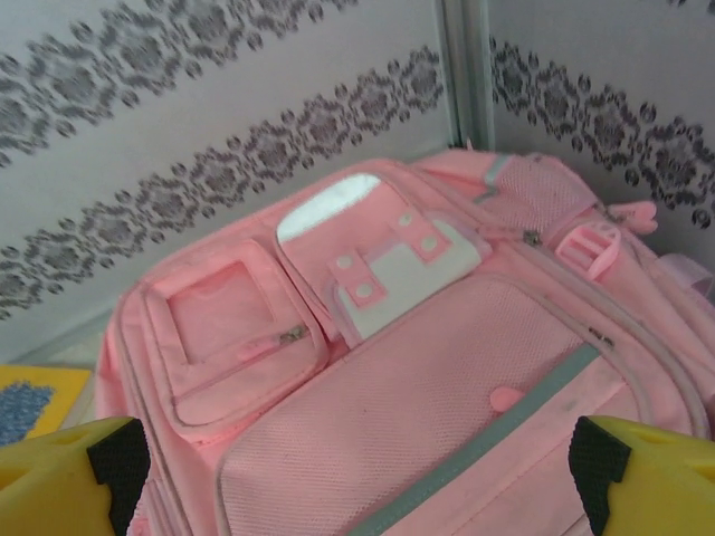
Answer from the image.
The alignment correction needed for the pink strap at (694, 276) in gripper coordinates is 9.3 inches right and 2.5 inches down.
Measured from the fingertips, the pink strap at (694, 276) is 12.5 inches away.
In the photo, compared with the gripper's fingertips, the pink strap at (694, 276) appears higher.
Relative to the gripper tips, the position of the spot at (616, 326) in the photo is higher.
